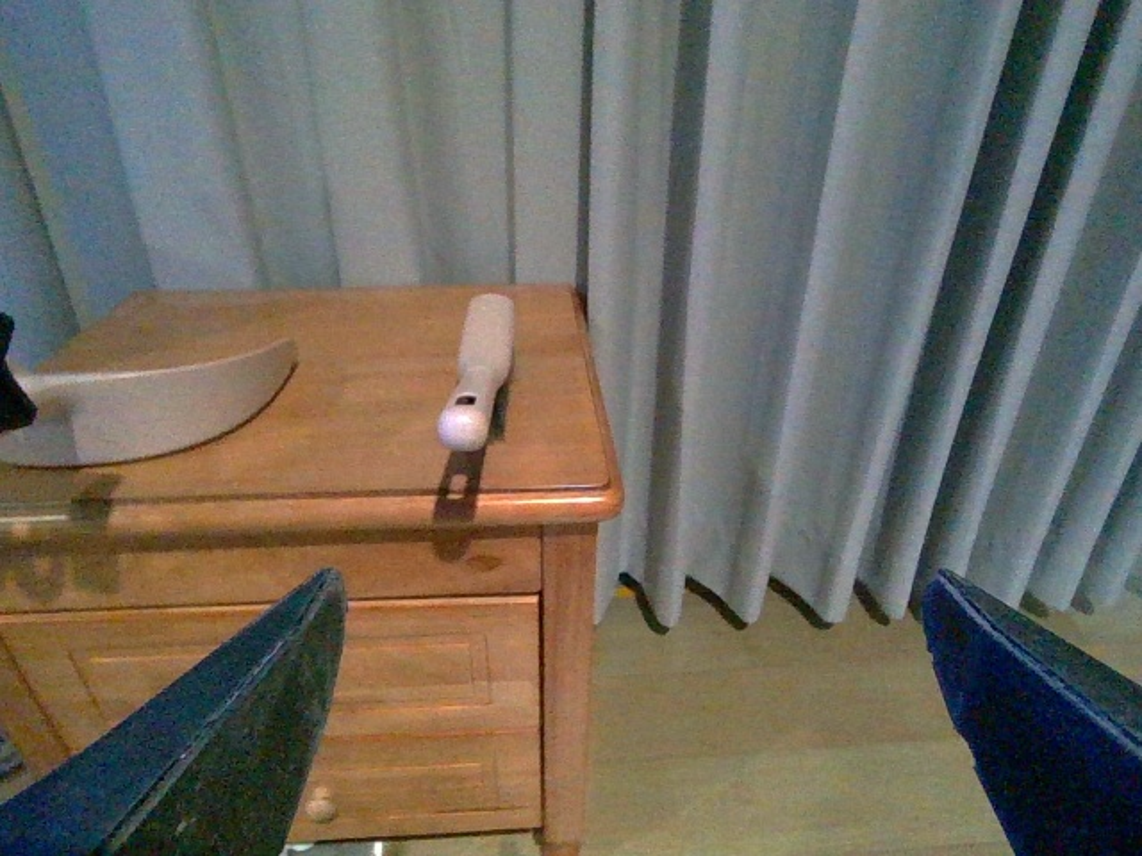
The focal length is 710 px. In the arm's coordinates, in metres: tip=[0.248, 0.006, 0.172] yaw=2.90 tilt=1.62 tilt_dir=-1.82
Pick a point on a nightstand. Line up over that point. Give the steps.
Nightstand: at (359, 448)
Where the gripper would land: below the image
Error right in the image ≈ -0.160 m
Error up in the image ≈ 0.360 m
Image right, in the arm's axes = (cos(yaw), sin(yaw)) = (cos(2.90), sin(2.90)) = (-0.971, 0.239)
Image up, in the arm's axes = (-sin(yaw), cos(yaw)) = (-0.239, -0.971)
Move = error right · image right + error up · image up = -0.160 · (-0.971, 0.239) + 0.360 · (-0.239, -0.971) = (0.069, -0.388) m
Goal = tip + move = (0.248, 0.006) + (0.069, -0.388) = (0.317, -0.382) m
Length of the move = √(0.069² + (-0.388)²) = 0.394 m
Already lined up (within 0.02 m)? 0.394 ≥ 0.02, so no
